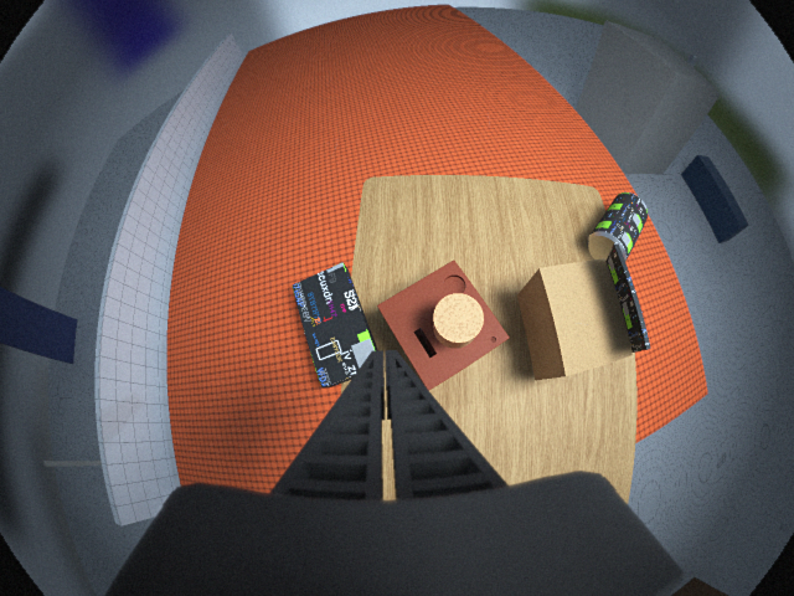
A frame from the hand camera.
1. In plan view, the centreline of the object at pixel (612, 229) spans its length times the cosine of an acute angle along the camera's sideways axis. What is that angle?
about 43°
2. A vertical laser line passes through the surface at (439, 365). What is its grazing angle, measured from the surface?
about 90°
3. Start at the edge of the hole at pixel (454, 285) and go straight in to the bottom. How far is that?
about 0.005 m
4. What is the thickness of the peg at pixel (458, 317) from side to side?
about 0.047 m
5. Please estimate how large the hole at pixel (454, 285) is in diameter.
about 0.025 m
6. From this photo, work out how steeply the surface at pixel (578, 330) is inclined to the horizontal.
about 0°
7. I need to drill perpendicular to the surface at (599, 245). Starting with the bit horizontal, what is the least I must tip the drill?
about 0°
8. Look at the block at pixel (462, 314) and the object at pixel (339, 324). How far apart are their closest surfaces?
about 0.023 m
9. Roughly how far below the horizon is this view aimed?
about 71°
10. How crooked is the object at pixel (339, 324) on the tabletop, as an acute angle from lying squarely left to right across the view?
about 68°
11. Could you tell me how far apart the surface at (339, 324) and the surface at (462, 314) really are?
about 0.156 m
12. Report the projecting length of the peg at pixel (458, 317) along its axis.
about 0.038 m
